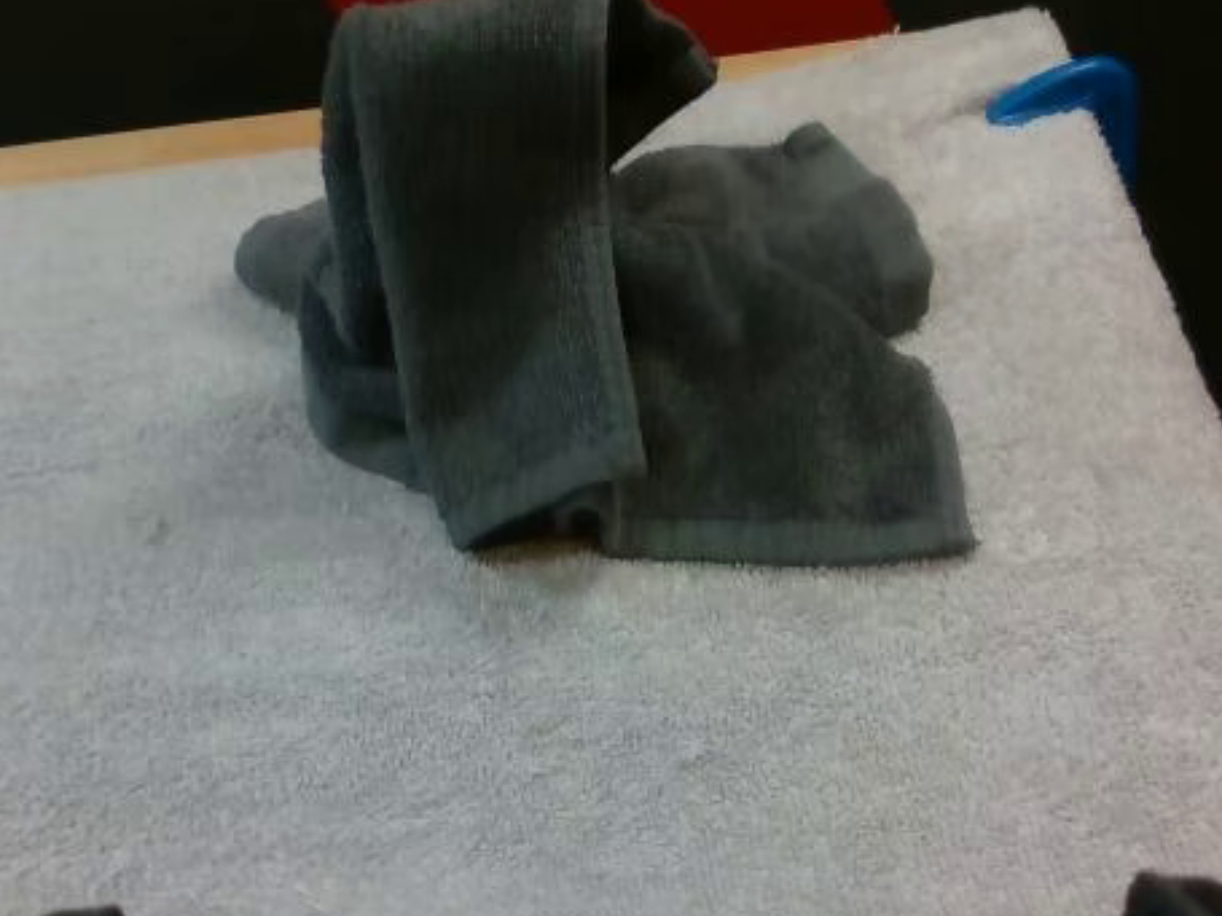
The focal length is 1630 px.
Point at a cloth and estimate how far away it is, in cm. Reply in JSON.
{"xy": [635, 363], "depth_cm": 48.8}
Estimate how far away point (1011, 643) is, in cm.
43.0
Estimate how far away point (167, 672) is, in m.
0.469
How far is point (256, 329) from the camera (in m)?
0.585
